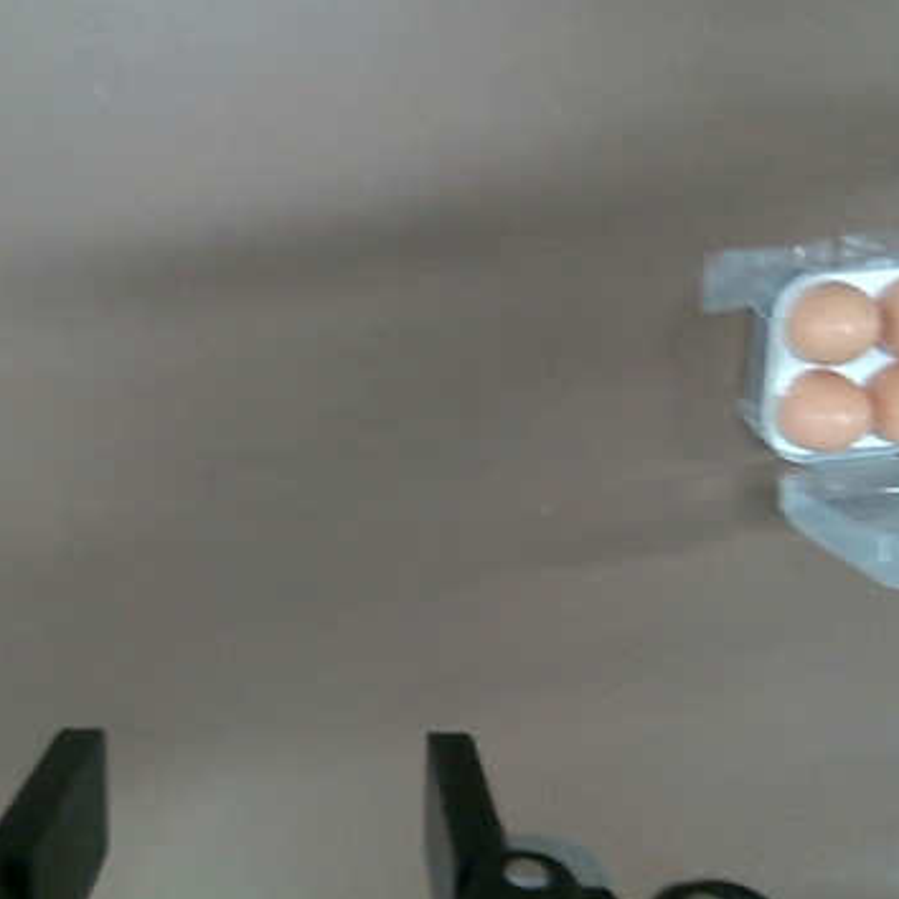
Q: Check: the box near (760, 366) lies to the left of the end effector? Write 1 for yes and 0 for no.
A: 0
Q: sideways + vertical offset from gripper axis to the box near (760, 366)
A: Right: 9.1 inches and up: 2.1 inches
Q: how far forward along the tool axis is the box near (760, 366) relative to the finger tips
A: About 13.4 inches
